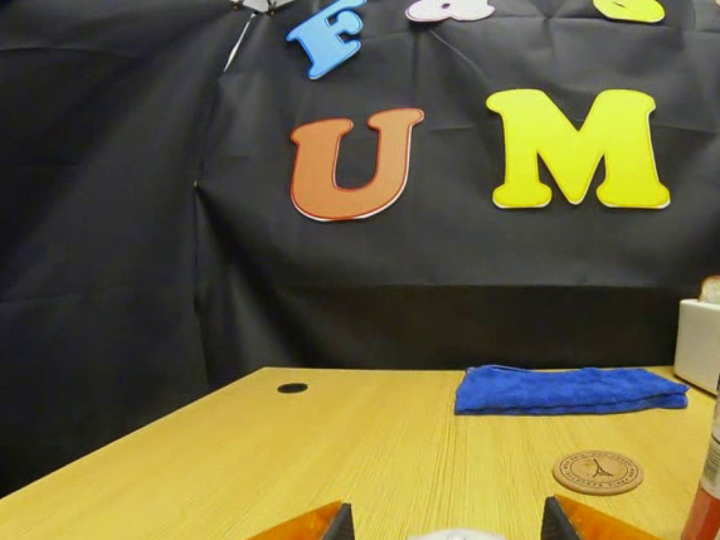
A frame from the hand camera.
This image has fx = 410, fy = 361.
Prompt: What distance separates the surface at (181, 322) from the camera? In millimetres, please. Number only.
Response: 895

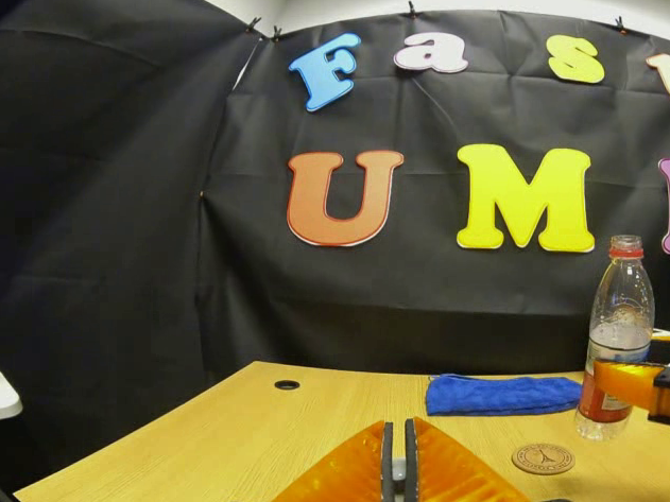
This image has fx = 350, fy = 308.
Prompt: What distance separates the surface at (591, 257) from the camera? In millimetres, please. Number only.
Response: 619

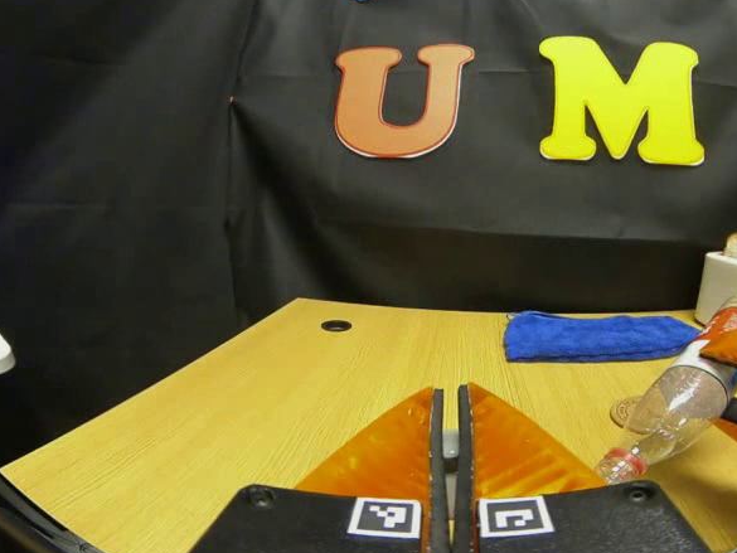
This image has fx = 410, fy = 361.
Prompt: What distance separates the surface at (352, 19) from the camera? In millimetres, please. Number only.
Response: 777

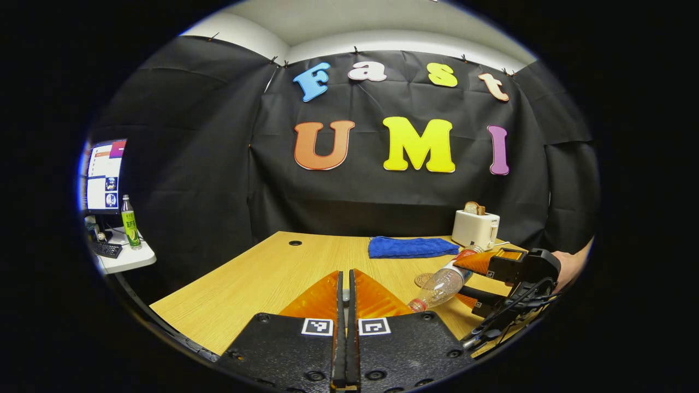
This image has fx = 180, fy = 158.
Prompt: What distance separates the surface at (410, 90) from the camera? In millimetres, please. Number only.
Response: 714

